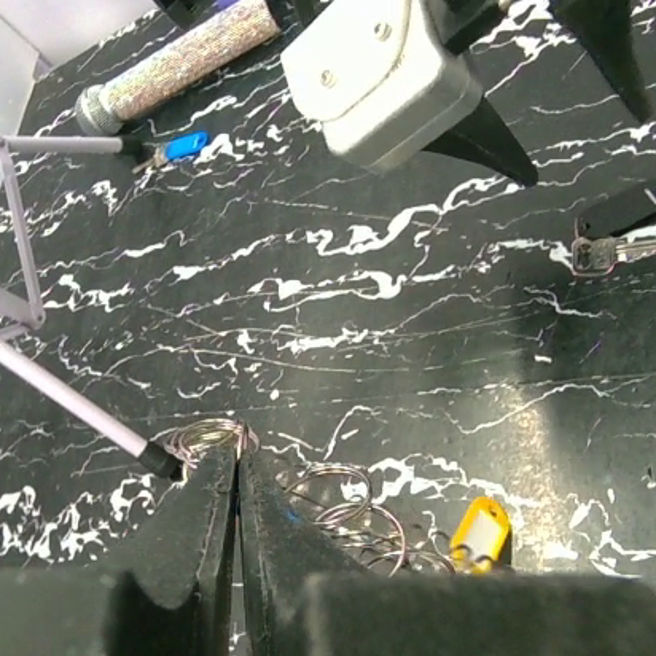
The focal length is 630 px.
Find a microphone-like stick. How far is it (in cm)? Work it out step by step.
Pixel: (247, 24)
Endpoints: (163, 48), (186, 86)
Size in pixels = sqrt((186 - 163)^2 + (86 - 48)^2) = 44 px
Physical size: about 4.1 cm
Distance = focal length * physical size / size in pixels = 630 * 4.1 / 44 = 58.7 cm
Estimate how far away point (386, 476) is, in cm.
35.4
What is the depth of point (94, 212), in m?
0.63
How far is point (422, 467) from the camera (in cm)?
34.4
